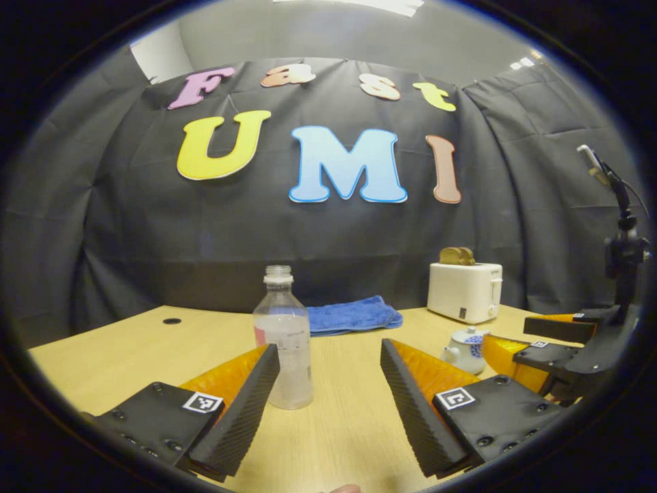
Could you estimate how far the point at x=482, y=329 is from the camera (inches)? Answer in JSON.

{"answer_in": 16.0}

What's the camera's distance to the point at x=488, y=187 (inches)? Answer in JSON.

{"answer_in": 28.7}

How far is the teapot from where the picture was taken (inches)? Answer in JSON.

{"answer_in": 9.5}

